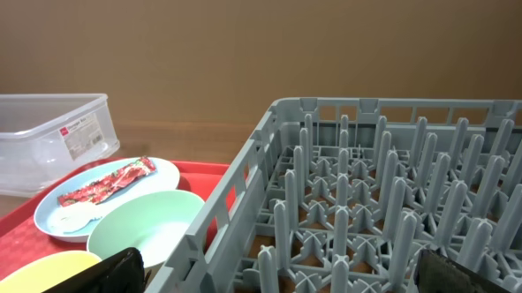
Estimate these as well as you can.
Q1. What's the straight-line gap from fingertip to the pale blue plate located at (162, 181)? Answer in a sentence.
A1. The Euclidean distance from the gripper fingertips to the pale blue plate is 38.9 centimeters.

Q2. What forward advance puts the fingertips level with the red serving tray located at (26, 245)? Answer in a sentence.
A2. The remaining forward travel before the fingers are even with the red serving tray is 19.3 centimeters.

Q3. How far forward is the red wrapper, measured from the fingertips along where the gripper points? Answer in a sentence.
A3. The red wrapper lies ahead of the gripper tips, along the gripper axis, by 27.7 centimeters.

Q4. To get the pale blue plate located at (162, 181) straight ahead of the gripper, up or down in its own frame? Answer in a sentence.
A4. To aim directly at the pale blue plate located at (162, 181), the end effector must shift, in its own frame, down.

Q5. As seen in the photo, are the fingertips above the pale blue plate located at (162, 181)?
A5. No.

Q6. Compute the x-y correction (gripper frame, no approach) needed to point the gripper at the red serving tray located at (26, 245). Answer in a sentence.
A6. Aligning the claw with the red serving tray located at (26, 245) in the tool frame takes 30.7 centimeters left and 16.8 centimeters down.

